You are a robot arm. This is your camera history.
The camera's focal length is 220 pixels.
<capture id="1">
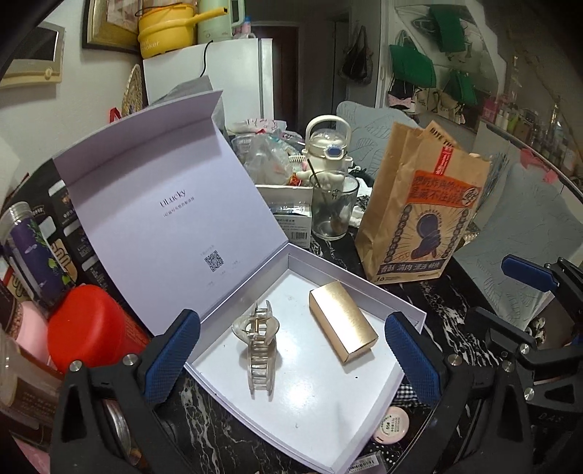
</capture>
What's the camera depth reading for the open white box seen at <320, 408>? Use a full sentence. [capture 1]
The camera's distance to the open white box seen at <320, 408> comes out to 8.3 inches.
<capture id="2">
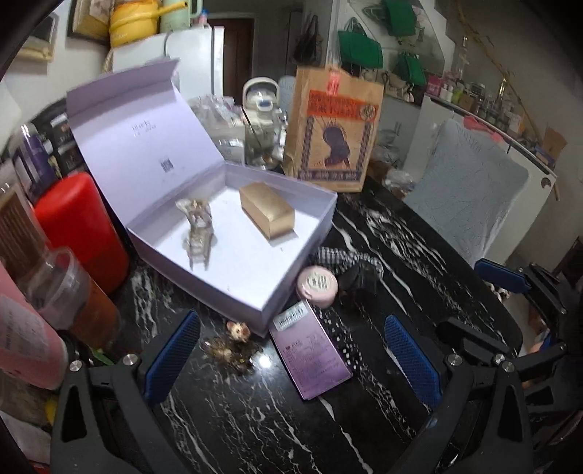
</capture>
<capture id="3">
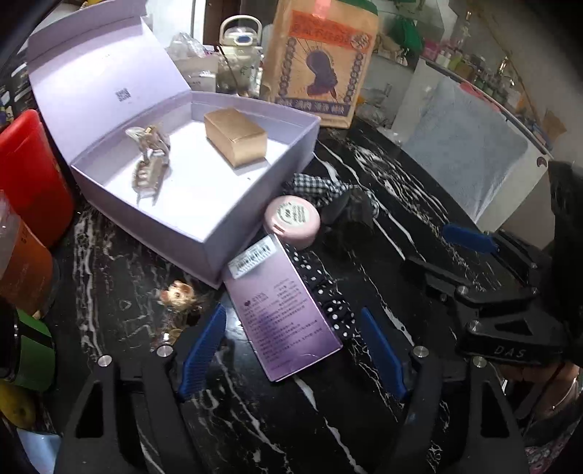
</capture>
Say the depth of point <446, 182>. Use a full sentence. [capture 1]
From the look of it, point <446, 182> is 8.7 inches from the camera.
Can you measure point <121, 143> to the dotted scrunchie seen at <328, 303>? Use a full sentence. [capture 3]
The distance from point <121, 143> to the dotted scrunchie seen at <328, 303> is 12.0 inches.
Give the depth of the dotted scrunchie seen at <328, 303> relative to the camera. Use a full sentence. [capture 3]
The camera sees the dotted scrunchie seen at <328, 303> at a depth of 5.8 inches.
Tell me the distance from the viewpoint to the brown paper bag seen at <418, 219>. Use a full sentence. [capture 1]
The depth of the brown paper bag seen at <418, 219> is 10.3 inches.
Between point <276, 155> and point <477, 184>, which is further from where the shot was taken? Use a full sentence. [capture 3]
Checking point <477, 184> against point <276, 155>, the farther from the camera turns out to be point <477, 184>.
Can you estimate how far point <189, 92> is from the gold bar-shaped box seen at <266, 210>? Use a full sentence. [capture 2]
Between the gold bar-shaped box seen at <266, 210> and point <189, 92>, the distance is 34.3 inches.
